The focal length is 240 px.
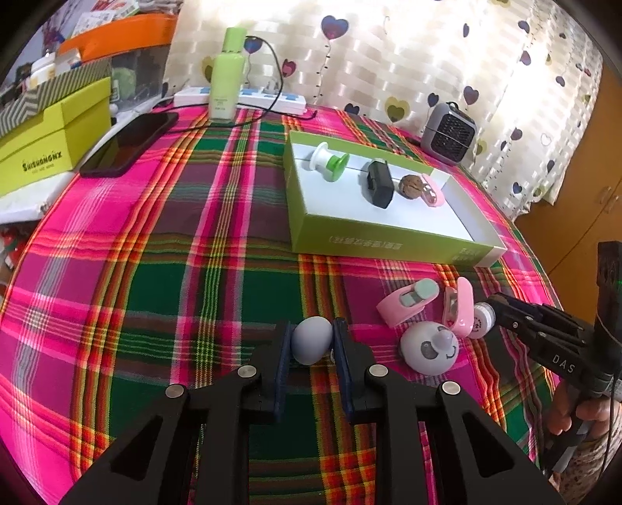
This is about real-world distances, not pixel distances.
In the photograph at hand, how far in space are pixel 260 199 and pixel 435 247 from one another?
15.3cm

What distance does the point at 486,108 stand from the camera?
441 millimetres

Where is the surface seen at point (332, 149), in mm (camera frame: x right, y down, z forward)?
(25, -130, 248)

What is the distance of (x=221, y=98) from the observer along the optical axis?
26.0cm

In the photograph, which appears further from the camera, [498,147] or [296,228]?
[498,147]

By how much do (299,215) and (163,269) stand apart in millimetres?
96

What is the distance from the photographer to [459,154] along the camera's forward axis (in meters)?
0.422

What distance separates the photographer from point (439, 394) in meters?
0.063

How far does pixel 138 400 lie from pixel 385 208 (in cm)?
25.6

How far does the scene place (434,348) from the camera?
4.90 inches

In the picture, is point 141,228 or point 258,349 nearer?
point 258,349

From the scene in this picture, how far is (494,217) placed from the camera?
34.7cm

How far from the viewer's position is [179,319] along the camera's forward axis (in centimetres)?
11.8

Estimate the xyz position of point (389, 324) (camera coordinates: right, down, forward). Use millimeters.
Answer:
(50, 38, 142)

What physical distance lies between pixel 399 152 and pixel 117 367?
0.468 m

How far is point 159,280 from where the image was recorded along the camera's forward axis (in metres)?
0.129

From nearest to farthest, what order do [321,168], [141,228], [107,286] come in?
[107,286]
[141,228]
[321,168]
